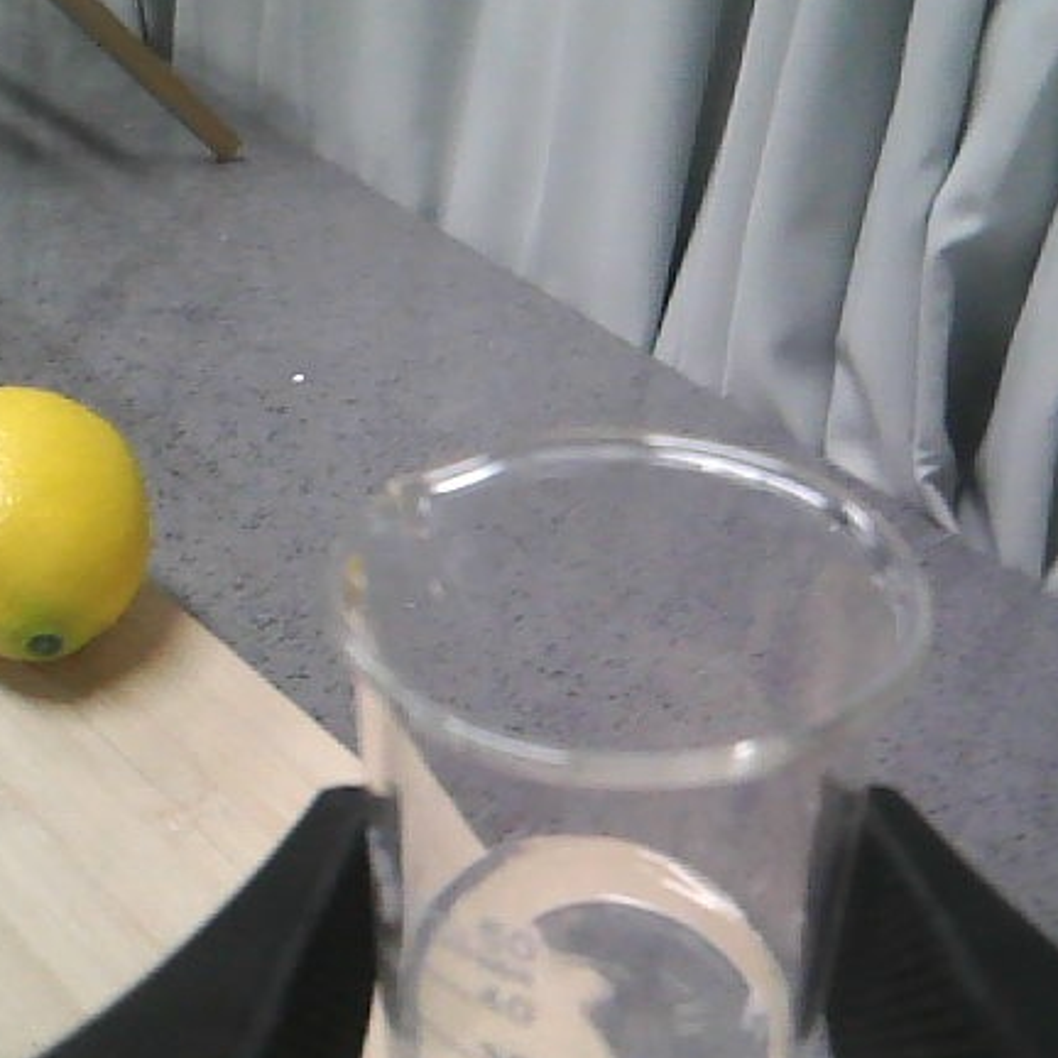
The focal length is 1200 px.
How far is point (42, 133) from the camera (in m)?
0.743
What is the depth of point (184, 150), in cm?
77.1
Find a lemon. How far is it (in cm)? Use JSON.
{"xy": [18, 500], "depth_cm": 31.8}
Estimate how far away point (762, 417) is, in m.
0.626
